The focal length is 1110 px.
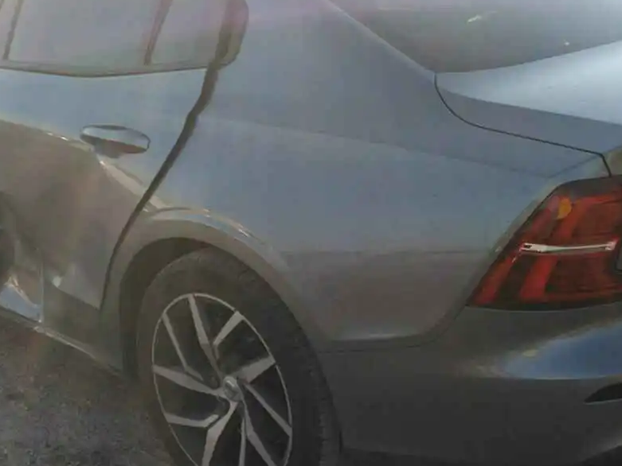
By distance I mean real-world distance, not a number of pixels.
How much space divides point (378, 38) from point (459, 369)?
866 mm

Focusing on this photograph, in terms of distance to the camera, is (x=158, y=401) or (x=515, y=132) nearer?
(x=515, y=132)

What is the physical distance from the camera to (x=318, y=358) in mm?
2726

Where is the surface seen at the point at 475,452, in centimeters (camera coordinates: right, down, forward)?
(38, 51, 254)

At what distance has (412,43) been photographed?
281 cm

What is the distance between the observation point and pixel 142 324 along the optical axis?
10.5 feet

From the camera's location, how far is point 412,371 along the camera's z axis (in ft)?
8.37

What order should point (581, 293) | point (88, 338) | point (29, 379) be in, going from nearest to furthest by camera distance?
point (581, 293) < point (88, 338) < point (29, 379)

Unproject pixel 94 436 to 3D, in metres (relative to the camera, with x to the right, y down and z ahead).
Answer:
(-0.72, 0.68, 3.67)

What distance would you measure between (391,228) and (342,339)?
31 centimetres

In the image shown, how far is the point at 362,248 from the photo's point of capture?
2.56 metres

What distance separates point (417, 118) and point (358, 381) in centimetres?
64

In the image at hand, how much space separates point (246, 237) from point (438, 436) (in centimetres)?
68

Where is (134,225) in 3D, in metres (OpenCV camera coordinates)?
(-0.50, -0.02, 3.11)

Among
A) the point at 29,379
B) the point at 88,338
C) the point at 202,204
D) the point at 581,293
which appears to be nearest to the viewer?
the point at 581,293

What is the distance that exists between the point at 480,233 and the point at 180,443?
129 cm

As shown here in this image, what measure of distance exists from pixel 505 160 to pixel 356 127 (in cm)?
41

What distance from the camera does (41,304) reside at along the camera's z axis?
3.59m

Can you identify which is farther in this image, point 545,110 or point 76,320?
point 76,320

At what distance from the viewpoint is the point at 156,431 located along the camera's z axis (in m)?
3.42

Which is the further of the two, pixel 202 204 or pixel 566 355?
pixel 202 204

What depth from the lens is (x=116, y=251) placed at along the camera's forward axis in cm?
320

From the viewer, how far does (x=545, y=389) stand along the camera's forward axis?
94.3 inches
